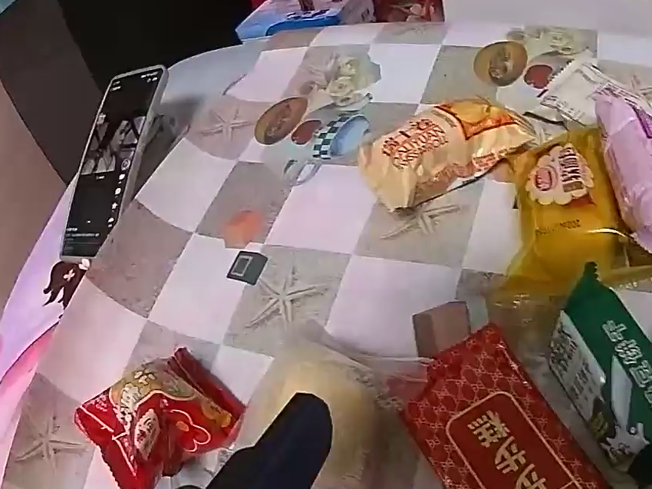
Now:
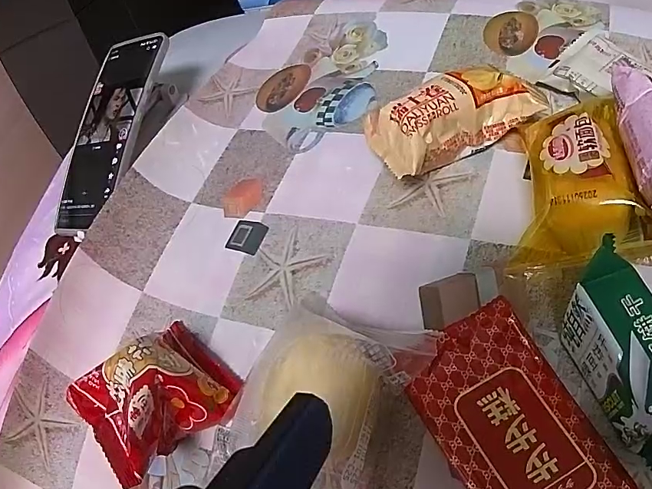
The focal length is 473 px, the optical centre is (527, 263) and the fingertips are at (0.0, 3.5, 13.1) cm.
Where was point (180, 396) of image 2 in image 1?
[184, 420]
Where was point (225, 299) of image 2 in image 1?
[227, 326]
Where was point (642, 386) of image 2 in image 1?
[624, 408]
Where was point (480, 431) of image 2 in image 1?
[471, 453]
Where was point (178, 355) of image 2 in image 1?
[182, 381]
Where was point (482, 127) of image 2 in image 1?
[471, 158]
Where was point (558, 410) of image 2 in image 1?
[545, 432]
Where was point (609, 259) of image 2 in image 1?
[592, 286]
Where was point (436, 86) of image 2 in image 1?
[427, 120]
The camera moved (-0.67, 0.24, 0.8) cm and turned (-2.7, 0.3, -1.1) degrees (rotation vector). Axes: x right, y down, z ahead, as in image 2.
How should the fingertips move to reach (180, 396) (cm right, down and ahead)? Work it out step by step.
Same point in image 1: (184, 420)
Lens distortion: too large to triangulate
Depth by eye ≈ 15.3 cm
Right of the camera ≈ -14.6 cm
Down from the camera ≈ 5.6 cm
Offset = (right, down, depth) - fingertips = (-14.6, 5.6, 15.3) - (0.0, 3.5, 13.1) = (-14.6, 2.1, 2.2) cm
Is that point where the fingertips would close? no
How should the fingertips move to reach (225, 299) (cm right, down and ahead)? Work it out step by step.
Same point in image 1: (227, 326)
Lens distortion: too large to triangulate
Depth by eye ≈ 21.2 cm
Right of the camera ≈ -15.9 cm
Down from the camera ≈ 1.9 cm
Offset = (right, down, depth) - fingertips = (-15.9, 1.9, 21.2) - (0.0, 3.5, 13.1) = (-15.9, -1.6, 8.1) cm
Is that point where the fingertips would close? no
